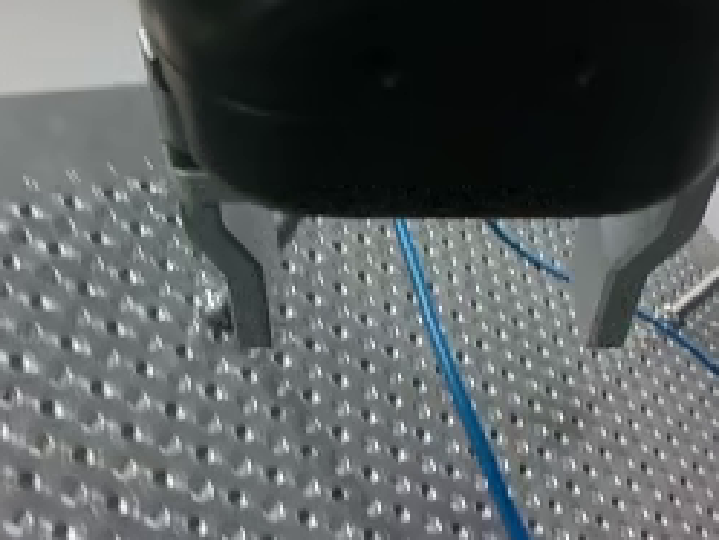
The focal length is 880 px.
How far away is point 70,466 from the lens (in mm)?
290

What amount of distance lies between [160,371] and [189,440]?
0.100ft

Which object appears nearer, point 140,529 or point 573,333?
point 140,529

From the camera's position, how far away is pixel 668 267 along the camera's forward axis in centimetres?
63.1

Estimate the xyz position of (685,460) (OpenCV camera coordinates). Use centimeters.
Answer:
(18.1, 10.6, 48.4)

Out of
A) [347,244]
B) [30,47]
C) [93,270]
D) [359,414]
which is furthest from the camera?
[30,47]

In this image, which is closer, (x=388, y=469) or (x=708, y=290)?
(x=388, y=469)

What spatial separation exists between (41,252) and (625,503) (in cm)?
29.6

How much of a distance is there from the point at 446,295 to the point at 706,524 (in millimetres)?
179

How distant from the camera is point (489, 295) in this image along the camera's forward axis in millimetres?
490

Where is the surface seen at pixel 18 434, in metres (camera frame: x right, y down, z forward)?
(-0.111, 0.054, 0.288)

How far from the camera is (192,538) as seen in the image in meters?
0.296

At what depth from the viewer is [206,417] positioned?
0.334 meters

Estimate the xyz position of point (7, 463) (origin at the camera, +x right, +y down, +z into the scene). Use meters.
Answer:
(-0.112, 0.061, 0.279)

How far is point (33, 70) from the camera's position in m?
1.438

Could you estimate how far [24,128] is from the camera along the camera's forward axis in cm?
37.9

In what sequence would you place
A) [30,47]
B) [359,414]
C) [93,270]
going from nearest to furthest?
[93,270], [359,414], [30,47]

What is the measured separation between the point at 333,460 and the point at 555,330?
194 mm

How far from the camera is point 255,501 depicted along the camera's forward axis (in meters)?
0.319

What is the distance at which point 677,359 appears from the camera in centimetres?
55.1

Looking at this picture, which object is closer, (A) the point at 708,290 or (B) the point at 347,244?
(B) the point at 347,244

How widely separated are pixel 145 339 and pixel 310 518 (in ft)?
0.308

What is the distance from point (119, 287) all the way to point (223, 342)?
0.047m
